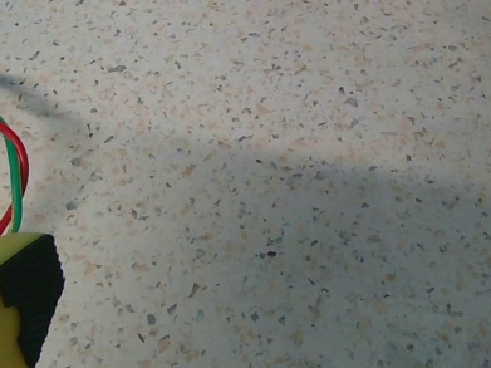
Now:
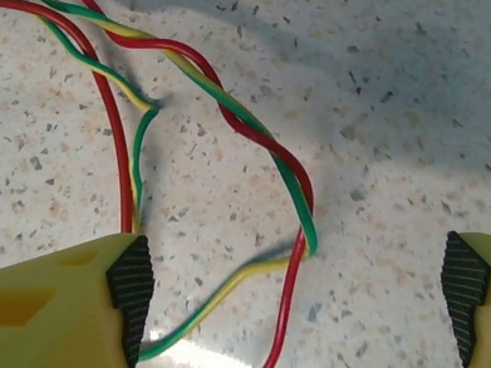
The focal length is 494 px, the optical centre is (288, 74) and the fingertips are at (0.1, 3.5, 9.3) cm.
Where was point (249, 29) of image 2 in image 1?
[27, 96]
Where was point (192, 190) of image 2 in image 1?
out of view
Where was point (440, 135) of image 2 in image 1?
[139, 163]
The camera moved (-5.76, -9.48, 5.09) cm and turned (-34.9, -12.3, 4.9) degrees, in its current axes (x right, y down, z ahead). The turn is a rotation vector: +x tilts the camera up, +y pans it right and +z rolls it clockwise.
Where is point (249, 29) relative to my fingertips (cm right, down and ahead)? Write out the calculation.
In image 1: (27, 96)
Lens distortion: small
Corrected for the turn = (27, 96) rotated by (34.9, 12.3, -4.9) degrees = (113, -204)
Parallax in y = -204 - 29 = -233 px
Pixels from centre = -204 - 74 = -278 px
Depth = (focal length * move down - pixels from centre * move ahead) / parallax = (494 * (-9.48) - (-278) * 5.09) / (-233) = (-4683.12 - (-1415.02)) / (-233) = -3268.1 / (-233) = 14.0 cm
Right of the camera = (x - centre x) * depth / focal length = (249 - 288) * 14.0 / 494 = -1.1 cm
Down from the camera = (y - centre y) * depth / focal length = (29 - 74) * 14.0 / 494 = -1.3 cm
From the fingertips = (right, down, depth) - fingertips = (-1.1, -1.3, 14.0) - (0.1, 3.5, 9.3) = (-1.2, -4.8, 4.7) cm
Between the fingers? no
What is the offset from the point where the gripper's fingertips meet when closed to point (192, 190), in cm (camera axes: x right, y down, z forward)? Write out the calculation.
In image 1: out of view, so can't triangulate
Depth by eye ≈ 14.5 cm
Right of the camera = (x - centre x) * depth / focal length = (192 - 288) * 14.5 / 494 = -2.8 cm
Down from the camera = (y - centre y) * depth / focal length = (190 - 74) * 14.5 / 494 = 3.4 cm
From the fingertips = (right, down, depth) - fingertips = (-2.8, 3.4, 14.5) - (0.1, 3.5, 9.3) = (-2.9, -0.1, 5.2) cm
Between the fingers? no
